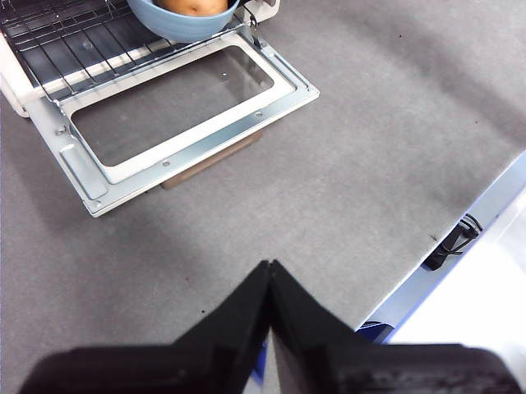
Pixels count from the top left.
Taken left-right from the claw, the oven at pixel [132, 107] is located 17.1 cm to the left.
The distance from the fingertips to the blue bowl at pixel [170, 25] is 36.5 cm.
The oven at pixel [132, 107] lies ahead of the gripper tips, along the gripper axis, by 37.1 cm.
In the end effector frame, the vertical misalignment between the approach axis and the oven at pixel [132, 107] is 1.3 cm up.
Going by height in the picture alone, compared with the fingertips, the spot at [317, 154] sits higher.
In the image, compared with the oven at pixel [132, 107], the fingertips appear lower.
